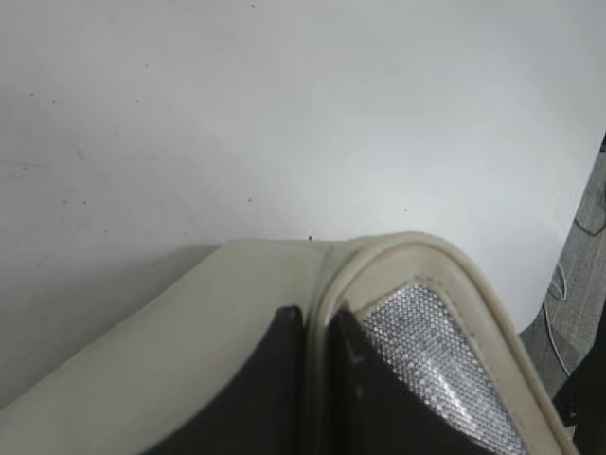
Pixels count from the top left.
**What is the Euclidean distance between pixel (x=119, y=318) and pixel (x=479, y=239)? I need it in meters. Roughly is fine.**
0.27 m

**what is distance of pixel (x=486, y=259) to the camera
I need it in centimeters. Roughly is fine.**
37 cm

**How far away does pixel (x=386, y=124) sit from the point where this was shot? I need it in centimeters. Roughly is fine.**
33 cm

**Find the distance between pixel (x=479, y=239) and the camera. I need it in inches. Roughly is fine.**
14 in

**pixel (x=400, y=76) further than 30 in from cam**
No

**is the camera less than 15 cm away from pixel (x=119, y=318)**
No

